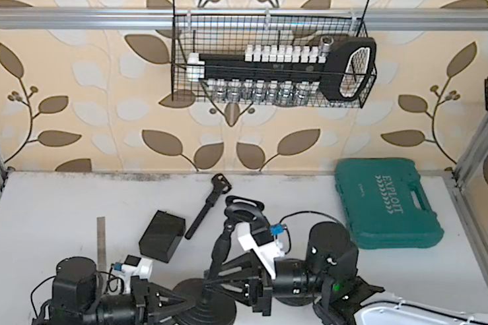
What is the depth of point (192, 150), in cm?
121.0
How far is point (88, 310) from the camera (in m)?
0.69
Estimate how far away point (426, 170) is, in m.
1.24
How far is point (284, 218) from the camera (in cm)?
68.9
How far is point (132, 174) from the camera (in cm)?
123.2
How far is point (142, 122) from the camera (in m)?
1.15
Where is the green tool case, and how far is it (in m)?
(385, 198), 1.107 m
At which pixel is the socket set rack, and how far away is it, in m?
(343, 69), 0.854 m
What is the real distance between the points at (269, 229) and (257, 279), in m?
0.08
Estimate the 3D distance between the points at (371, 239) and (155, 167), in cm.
55.4
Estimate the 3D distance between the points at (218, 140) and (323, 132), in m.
0.25
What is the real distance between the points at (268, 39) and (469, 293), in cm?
67.1
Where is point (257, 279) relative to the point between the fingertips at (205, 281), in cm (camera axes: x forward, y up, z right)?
-3.9, 0.8, 7.8
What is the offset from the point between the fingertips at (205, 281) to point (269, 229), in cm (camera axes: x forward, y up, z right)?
-6.8, 8.2, 9.1
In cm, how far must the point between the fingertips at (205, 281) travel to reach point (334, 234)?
21.1
